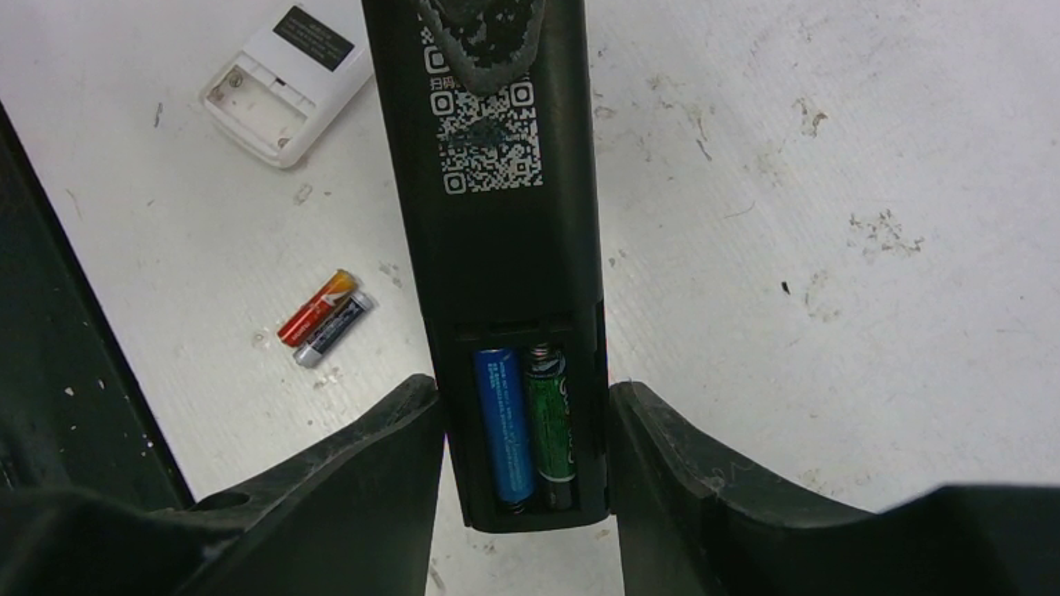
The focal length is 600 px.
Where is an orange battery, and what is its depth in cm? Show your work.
Location: (340, 288)
Opposite edges: (285, 343), (351, 276)
Span in pixels = √((351 − 285)² + (343 − 276)²) = 94 px
True span ≈ 4.2 cm
Distance from the camera = focal length × true span ÷ span in pixels = 600 × 4.2 ÷ 94 = 26.8 cm
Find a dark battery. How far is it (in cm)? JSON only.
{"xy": [543, 357], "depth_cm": 13.0}
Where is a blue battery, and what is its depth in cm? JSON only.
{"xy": [499, 371], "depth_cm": 13.0}
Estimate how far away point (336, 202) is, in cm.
29.2
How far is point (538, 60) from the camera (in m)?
0.108
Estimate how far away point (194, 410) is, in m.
0.277
